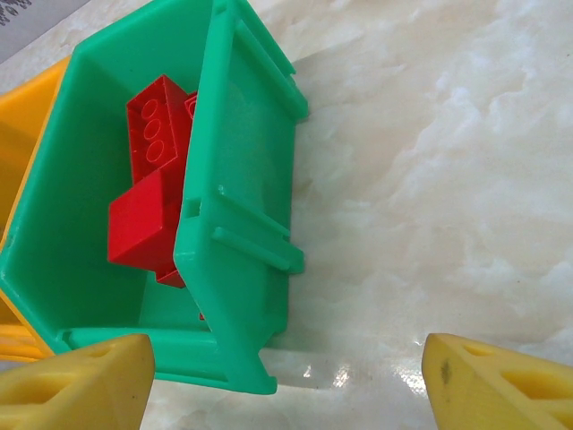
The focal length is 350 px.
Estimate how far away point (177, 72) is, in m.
0.209
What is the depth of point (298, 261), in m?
0.168
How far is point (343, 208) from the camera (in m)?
0.174
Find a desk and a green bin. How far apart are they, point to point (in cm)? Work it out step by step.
Desk: at (448, 179), depth ≈ 15.3 cm
Green bin: at (242, 179), depth ≈ 13.9 cm
Difference across the image ≈ 8.8 cm
Depth difference = 15.3 - 13.9 = 1.4 cm
Straight-line distance = sqrt(difference across the image^2 + depth difference^2) = sqrt(8.8^2 + 1.4^2) = 8.9 cm
